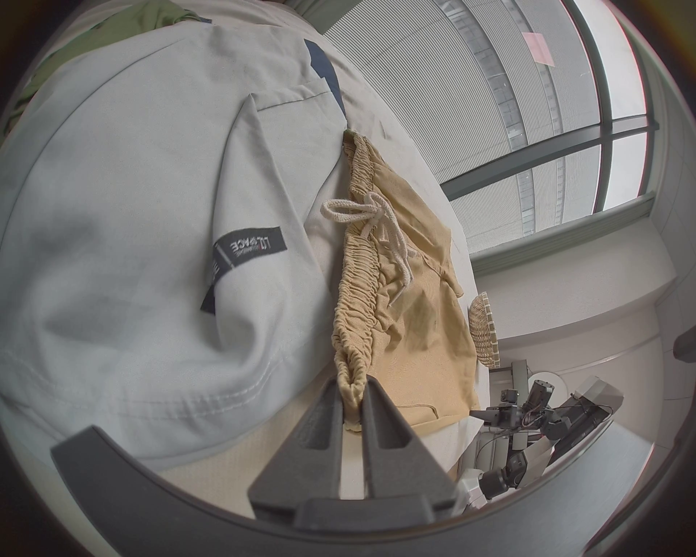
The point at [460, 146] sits 1025mm from the camera.
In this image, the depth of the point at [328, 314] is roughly 127mm.
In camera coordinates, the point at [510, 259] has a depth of 1554mm.
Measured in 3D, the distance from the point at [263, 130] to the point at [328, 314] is 151mm.
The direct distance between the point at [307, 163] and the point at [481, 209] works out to 1726mm.
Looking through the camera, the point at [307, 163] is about 158mm away.
